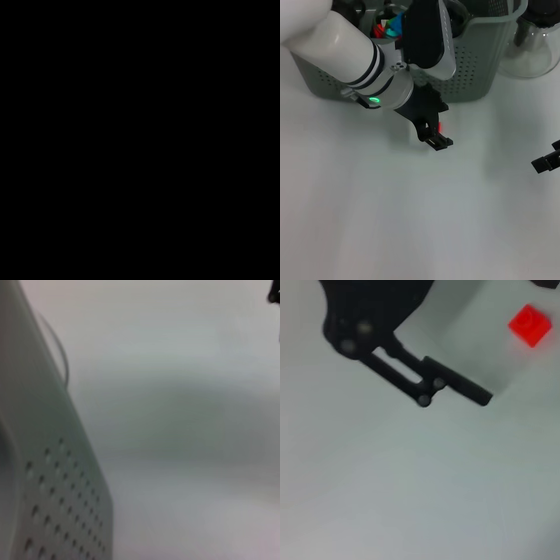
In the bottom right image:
How much jaw opening does the red block @ (529, 327) require, in meters? No need to be exact.
approximately 0.02 m
In this picture, how far from the camera is the red block @ (529, 327), in meters? No need to be exact.
approximately 0.31 m
